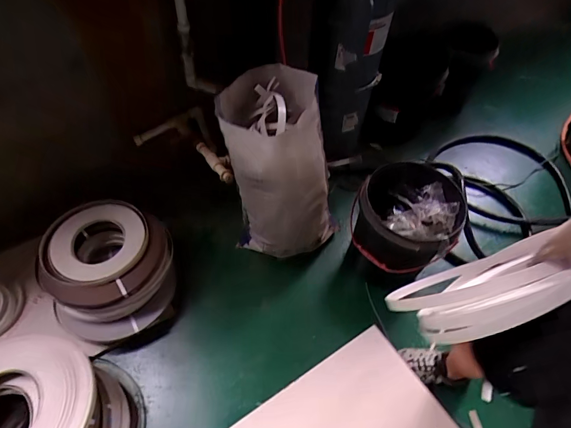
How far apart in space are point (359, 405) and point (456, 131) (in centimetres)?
177.5

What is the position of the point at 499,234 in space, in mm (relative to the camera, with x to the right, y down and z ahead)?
(970, 94, 1747)

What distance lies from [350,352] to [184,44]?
1.17 m

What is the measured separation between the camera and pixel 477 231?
175.0 cm

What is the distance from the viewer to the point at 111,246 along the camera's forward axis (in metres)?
1.45

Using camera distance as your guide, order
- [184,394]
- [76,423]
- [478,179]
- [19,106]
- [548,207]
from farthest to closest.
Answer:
[478,179], [548,207], [184,394], [19,106], [76,423]

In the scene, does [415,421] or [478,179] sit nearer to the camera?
[415,421]

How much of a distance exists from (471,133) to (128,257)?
2036 millimetres

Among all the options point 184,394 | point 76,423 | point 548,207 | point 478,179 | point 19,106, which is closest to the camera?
point 76,423

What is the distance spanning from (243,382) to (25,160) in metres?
1.03

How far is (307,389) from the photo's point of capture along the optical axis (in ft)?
3.65

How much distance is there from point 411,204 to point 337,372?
0.62 m

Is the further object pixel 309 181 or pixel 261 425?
pixel 309 181

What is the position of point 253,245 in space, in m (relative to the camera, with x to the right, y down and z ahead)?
(-0.128, 0.126, 1.567)

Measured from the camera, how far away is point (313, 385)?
1.12 m

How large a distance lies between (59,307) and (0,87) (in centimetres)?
69.2

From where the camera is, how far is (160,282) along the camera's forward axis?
1.38m

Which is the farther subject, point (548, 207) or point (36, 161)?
point (548, 207)

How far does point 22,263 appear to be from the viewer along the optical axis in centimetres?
151.1

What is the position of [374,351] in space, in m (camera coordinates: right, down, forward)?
(0.276, 0.424, 1.194)

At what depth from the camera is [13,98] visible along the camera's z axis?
114.8 cm

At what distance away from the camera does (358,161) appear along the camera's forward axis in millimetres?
1969

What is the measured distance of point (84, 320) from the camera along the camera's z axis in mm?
1287
